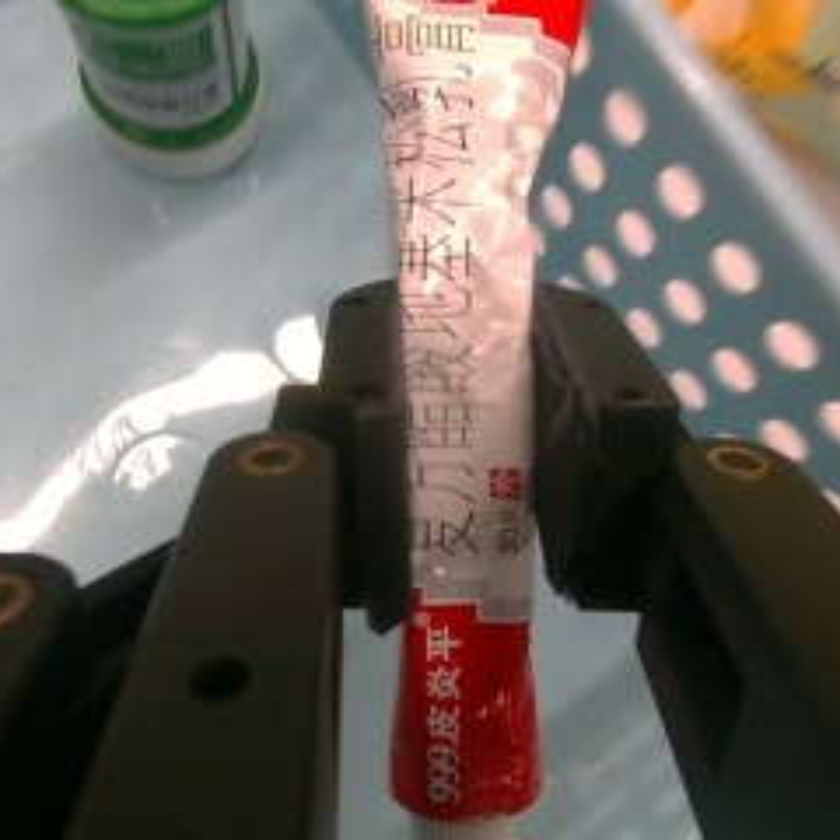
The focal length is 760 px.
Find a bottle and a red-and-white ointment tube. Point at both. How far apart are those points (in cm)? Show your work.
Bottle: at (169, 61), depth ≈ 14.2 cm
Red-and-white ointment tube: at (470, 57), depth ≈ 8.9 cm
Difference in the image plane ≈ 5.8 cm
Depth difference = 14.2 − 8.9 = 5.3 cm
Distance = √(difference in the image plane² + depth difference²) = √(5.8² + 5.3²) = 7.9 cm
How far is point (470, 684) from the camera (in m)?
0.088
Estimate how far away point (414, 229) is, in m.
0.090
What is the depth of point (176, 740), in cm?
4.9
